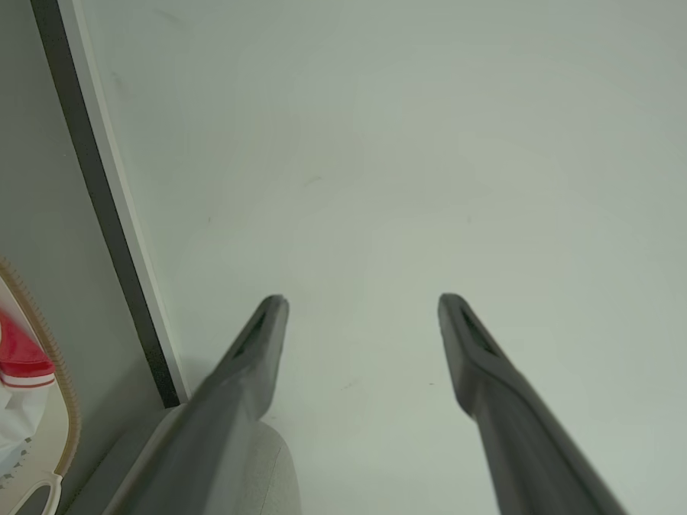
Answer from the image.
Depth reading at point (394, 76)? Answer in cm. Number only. 50
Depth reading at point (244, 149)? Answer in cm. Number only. 57
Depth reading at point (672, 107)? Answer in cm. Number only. 47
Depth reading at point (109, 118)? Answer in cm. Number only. 57
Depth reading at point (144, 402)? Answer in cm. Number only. 79
